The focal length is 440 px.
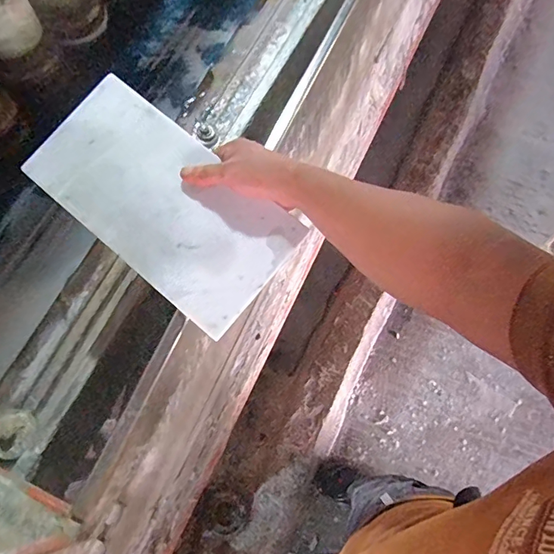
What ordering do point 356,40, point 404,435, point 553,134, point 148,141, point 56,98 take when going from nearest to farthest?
point 148,141
point 356,40
point 56,98
point 404,435
point 553,134

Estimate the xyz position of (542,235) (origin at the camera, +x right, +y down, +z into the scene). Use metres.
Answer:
(0.924, -0.142, 1.523)

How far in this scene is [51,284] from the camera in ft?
2.694

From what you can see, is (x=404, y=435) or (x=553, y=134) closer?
(x=404, y=435)

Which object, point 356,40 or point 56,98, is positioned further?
point 56,98

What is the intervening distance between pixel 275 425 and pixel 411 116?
1.091 m

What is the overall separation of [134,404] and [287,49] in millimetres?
631

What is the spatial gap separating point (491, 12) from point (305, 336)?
1.461m

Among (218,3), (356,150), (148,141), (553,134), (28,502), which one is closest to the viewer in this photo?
(28,502)

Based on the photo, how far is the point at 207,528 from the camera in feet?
3.569

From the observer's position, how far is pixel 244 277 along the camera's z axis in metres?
0.488

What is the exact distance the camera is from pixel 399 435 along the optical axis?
1280mm

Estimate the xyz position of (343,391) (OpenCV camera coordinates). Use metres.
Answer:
(0.190, 0.329, 1.237)

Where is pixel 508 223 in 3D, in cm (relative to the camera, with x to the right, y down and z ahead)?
(83.4, -19.0, 158.6)

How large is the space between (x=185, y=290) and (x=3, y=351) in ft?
1.607

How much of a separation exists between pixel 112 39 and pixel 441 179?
1.097m

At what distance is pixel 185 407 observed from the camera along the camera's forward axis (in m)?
0.580

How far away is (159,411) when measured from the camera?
1.654 feet

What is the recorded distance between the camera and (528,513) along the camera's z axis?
22.6 centimetres

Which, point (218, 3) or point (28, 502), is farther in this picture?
point (218, 3)

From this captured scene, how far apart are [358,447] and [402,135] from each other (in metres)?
0.999

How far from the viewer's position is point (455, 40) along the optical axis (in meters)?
1.634

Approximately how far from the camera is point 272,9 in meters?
0.970
